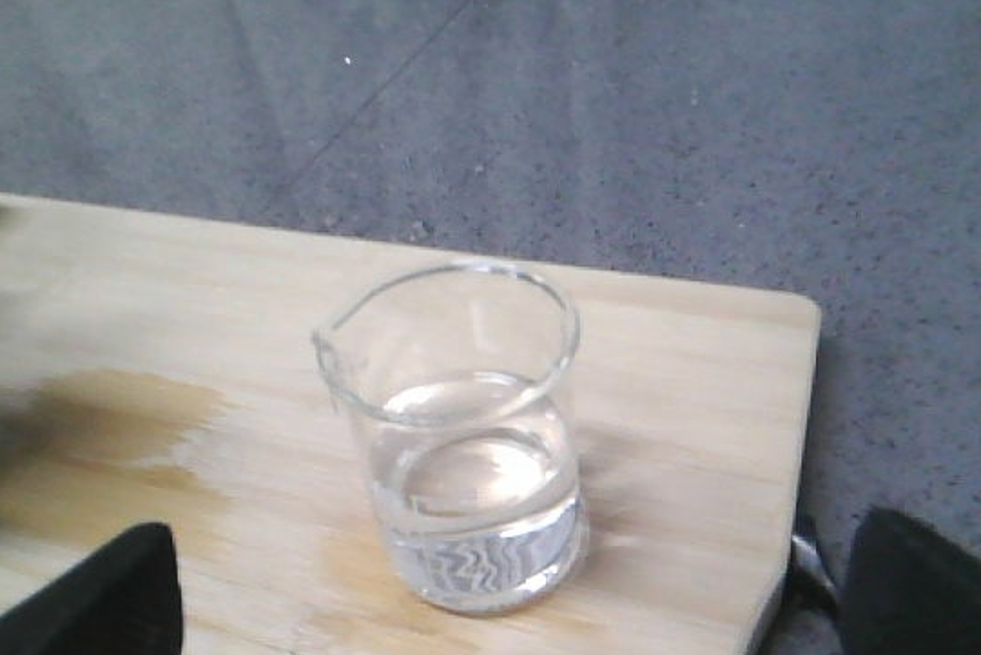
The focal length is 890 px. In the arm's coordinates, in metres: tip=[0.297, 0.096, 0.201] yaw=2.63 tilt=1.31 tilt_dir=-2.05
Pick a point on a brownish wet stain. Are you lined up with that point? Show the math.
Brownish wet stain: at (64, 476)
Spot straight below the gripper: below the picture
Offset right in the picture ≈ -0.124 m
Offset up in the picture ≈ 0.093 m
Picture right, in the arm's axes = (cos(yaw), sin(yaw)) = (cos(2.63), sin(2.63)) = (-0.872, 0.490)
Picture up, in the arm's axes = (-sin(yaw), cos(yaw)) = (-0.490, -0.872)
Move = offset right × picture right + offset up × picture up = -0.124 × (-0.872, 0.490) + 0.093 × (-0.490, -0.872) = (0.063, -0.142) m
Goal = tip + move = (0.297, 0.096) + (0.063, -0.142) = (0.360, -0.046) m
Length of the move = √(0.063² + (-0.142)²) = 0.155 m
Lined up (within 0.02 m)? 0.155 ≥ 0.02, so no
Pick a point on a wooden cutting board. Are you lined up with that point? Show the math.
Wooden cutting board: at (127, 380)
Spot straight below the gripper: below the picture
Offset right in the picture ≈ -0.121 m
Offset up in the picture ≈ 0.130 m
Picture right, in the arm's axes = (cos(yaw), sin(yaw)) = (cos(2.63), sin(2.63)) = (-0.872, 0.490)
Picture up, in the arm's axes = (-sin(yaw), cos(yaw)) = (-0.490, -0.872)
Move = offset right × picture right + offset up × picture up = -0.121 × (-0.872, 0.490) + 0.130 × (-0.490, -0.872) = (0.042, -0.173) m
Goal = tip + move = (0.297, 0.096) + (0.042, -0.173) = (0.339, -0.077) m
Length of the move = √(0.042² + (-0.173)²) = 0.178 m
Lined up (within 0.02 m)? 0.178 ≥ 0.02, so no
